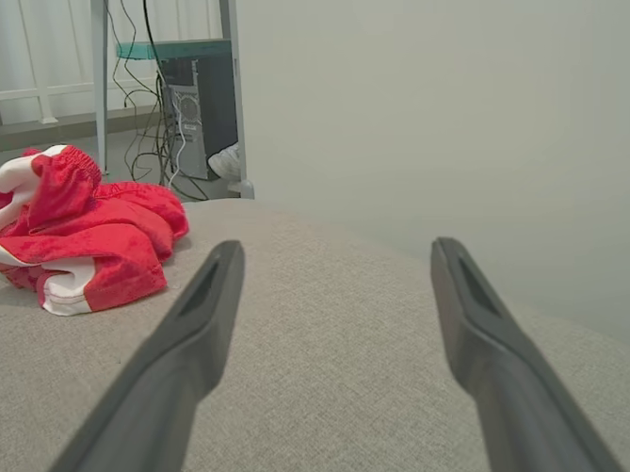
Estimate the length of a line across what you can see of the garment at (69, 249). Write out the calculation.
Real size ≈ 10.8 cm
Edges: (43, 307), (100, 181)
Size in pixels = √((100 - 43)² + (307 - 181)²) = 138 px
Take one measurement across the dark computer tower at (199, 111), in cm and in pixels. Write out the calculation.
Real size ≈ 43.1 cm
Edges: (193, 42), (206, 179)
Size in pixels = √((206 - 193)² + (179 - 42)²) = 138 px
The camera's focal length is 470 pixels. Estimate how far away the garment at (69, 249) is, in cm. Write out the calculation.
Depth = focal length · real size / size in pixels = 470 · 10.8 / 138 = 36.8 cm
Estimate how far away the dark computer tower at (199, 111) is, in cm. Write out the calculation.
Depth = focal length · real size / size in pixels = 470 · 43.1 / 138 = 146.8 cm
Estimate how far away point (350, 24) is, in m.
0.77
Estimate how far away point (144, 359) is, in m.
0.07
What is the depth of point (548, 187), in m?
0.60
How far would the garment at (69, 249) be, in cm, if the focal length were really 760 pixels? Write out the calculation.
Depth = focal length · real size / size in pixels = 760 · 10.8 / 138 = 59.5 cm
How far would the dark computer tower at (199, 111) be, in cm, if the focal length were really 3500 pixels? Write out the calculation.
Depth = focal length · real size / size in pixels = 3500 · 43.1 / 138 = 1093.1 cm
